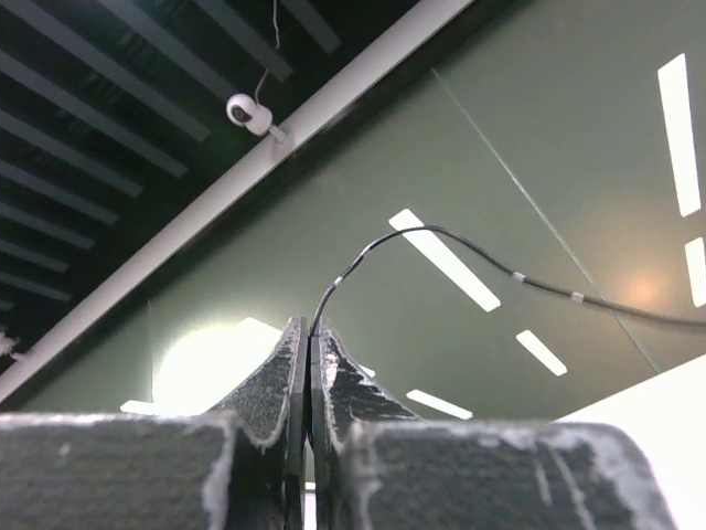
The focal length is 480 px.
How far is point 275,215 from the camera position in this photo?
176.1 centimetres

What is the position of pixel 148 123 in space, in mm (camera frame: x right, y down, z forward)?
(-900, -622, 2023)

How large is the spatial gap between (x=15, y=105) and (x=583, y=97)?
1.971m

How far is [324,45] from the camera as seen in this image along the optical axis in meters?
1.942

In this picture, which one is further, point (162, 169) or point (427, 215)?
point (162, 169)

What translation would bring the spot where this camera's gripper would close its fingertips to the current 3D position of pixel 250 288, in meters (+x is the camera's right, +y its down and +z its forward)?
(-0.361, 0.067, 1.566)

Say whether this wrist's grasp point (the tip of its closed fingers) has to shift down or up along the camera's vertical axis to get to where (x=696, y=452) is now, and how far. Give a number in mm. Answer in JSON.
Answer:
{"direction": "down", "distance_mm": 215}

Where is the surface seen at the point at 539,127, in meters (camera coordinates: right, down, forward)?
(0.499, -0.370, 1.318)

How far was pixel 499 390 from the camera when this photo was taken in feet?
3.871

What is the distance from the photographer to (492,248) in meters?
1.285

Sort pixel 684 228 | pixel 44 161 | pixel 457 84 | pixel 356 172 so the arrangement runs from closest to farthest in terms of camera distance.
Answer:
pixel 684 228 → pixel 457 84 → pixel 356 172 → pixel 44 161

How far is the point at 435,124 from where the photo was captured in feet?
4.954

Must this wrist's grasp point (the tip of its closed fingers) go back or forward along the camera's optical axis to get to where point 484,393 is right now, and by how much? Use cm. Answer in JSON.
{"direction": "forward", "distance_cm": 104.5}

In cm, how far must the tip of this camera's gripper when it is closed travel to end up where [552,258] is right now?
116.0

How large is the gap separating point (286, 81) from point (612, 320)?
61.83 inches

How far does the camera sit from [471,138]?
1.422m

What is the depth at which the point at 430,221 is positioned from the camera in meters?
1.408

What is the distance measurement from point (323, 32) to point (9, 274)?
1872 millimetres

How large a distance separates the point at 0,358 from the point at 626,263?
9.542ft

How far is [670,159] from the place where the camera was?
1.124m

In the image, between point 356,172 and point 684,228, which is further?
point 356,172

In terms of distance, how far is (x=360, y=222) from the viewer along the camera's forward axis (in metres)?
1.546

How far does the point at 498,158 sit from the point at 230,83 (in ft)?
3.971

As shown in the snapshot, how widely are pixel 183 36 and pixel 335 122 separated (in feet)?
2.268

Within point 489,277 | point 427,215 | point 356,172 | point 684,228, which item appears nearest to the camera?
point 684,228

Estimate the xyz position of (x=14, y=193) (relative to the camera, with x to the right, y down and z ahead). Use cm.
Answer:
(-152.6, -32.2, 202.5)

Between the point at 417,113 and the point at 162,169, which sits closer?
the point at 417,113
